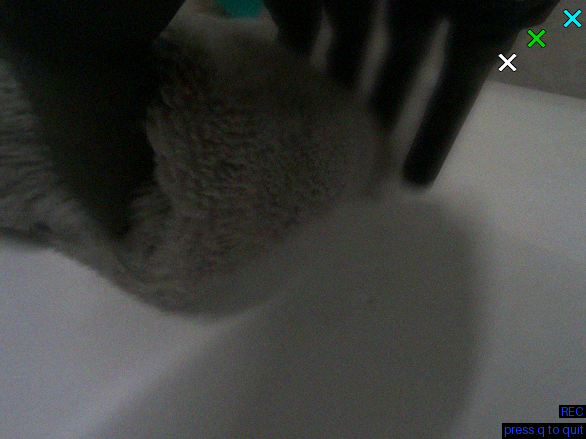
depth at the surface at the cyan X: 51 cm.
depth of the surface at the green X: 54 cm.
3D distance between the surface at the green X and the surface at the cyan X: 4 cm.
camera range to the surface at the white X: 57 cm.
